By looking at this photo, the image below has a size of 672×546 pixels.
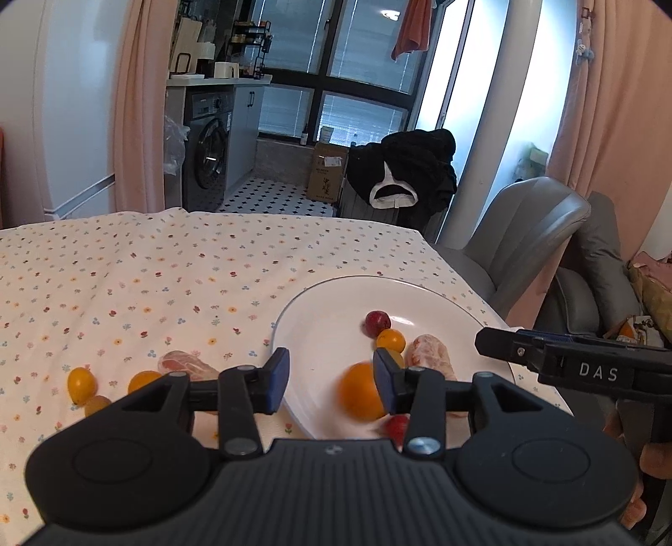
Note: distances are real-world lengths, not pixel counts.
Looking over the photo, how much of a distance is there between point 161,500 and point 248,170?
2.723 metres

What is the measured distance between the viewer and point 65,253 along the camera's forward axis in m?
0.286

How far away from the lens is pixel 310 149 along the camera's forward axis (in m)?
2.465

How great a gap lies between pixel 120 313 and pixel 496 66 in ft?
4.470

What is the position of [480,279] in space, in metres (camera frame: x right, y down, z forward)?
(0.540, -0.007, 1.063)

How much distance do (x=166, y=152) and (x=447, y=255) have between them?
1.286 metres

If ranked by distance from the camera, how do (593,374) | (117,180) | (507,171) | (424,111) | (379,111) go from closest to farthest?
(593,374) < (117,180) < (507,171) < (424,111) < (379,111)

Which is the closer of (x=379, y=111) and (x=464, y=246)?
(x=464, y=246)

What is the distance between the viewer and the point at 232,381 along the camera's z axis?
0.091m

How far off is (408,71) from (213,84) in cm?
163.4

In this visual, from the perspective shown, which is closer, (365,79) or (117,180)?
(117,180)

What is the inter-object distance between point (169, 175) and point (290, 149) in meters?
1.440

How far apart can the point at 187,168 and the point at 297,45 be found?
5.368 feet

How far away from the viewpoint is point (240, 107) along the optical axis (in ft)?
6.156

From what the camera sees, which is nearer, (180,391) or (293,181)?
(180,391)

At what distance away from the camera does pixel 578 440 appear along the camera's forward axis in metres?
0.047

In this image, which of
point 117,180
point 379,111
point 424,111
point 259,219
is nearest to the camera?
point 259,219

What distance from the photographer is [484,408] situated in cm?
7.1

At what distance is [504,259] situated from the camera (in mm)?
1019

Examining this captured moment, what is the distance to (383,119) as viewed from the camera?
2.427 metres

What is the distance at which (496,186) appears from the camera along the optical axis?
1.100 meters

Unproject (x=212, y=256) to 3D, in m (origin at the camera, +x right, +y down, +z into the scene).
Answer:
(-0.142, -0.029, 0.347)

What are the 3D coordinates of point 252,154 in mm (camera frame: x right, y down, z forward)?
(-692, -1082, 2471)
